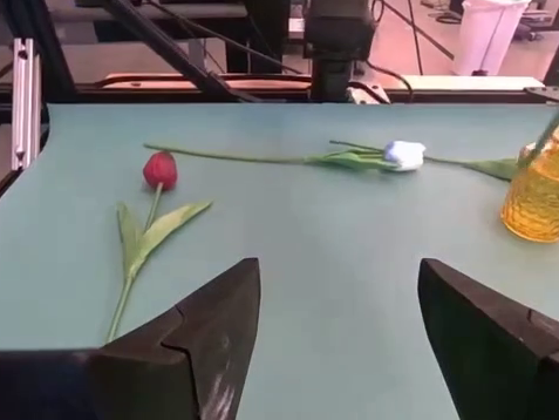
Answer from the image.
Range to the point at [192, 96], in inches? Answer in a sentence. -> In camera coordinates, the point at [192, 96] has a depth of 21.5 inches.
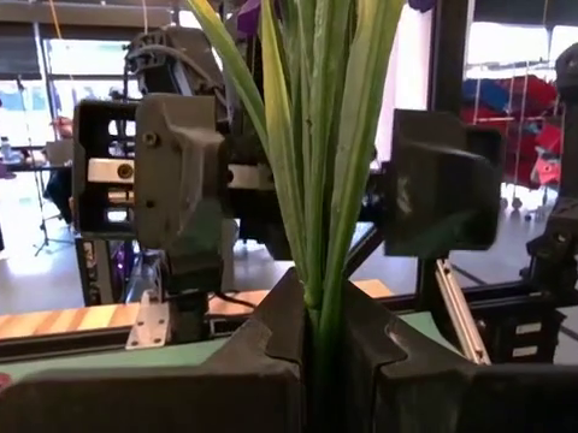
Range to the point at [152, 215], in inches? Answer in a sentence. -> In camera coordinates, the point at [152, 215] has a depth of 6.4 inches.
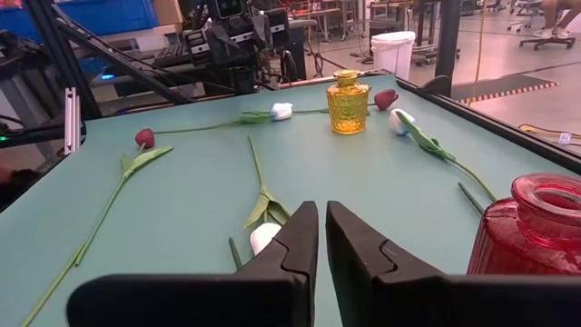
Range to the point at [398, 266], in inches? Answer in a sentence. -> In camera coordinates, the point at [398, 266] has a depth of 2.4 inches.
